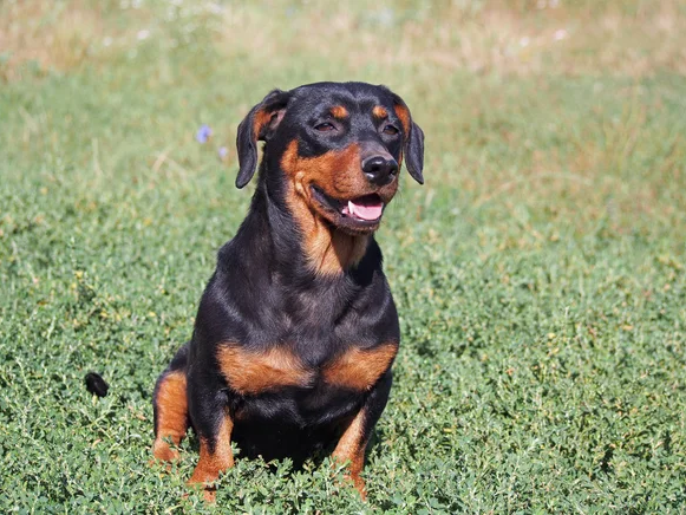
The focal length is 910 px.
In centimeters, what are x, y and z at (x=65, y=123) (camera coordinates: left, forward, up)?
(292, 963, 141)

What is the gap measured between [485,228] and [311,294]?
134 inches

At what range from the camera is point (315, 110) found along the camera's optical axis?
4.11 metres

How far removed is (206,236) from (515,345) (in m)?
2.54

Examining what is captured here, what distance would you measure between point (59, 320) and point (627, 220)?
505 centimetres

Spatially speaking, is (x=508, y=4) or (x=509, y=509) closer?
(x=509, y=509)

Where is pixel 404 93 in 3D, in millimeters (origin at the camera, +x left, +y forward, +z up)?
(-731, 10867, 1946)

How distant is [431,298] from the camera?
579cm

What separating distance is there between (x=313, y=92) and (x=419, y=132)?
0.65 m

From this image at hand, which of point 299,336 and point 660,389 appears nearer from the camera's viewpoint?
point 299,336

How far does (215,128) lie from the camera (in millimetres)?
9657

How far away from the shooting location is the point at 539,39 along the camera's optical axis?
13.3 m

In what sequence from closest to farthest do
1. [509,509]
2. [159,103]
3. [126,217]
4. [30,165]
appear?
1. [509,509]
2. [126,217]
3. [30,165]
4. [159,103]

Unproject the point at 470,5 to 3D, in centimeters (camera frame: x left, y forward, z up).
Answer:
(-200, 1433, 396)

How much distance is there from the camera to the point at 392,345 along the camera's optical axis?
400 cm

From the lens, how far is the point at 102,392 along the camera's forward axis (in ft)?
15.3

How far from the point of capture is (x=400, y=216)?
7418mm

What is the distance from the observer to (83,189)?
23.6 feet

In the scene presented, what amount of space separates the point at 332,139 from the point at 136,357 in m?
1.84

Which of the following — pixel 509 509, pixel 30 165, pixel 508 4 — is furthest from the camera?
pixel 508 4

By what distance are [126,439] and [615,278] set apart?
3.47 metres

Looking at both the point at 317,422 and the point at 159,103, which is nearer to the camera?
the point at 317,422

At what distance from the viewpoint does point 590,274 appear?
6.37 metres
